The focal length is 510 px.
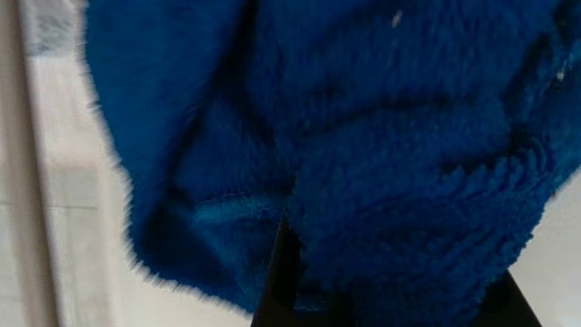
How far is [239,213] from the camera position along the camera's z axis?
0.369ft

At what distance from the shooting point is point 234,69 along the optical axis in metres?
0.11

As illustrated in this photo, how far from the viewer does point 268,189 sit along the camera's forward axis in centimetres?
11.2

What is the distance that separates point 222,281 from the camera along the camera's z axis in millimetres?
124

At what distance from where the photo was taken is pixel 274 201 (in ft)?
0.37

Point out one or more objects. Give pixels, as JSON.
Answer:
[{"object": "towel", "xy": [387, 96]}]

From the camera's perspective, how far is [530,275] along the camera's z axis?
16.4cm

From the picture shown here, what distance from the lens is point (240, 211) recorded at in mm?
112
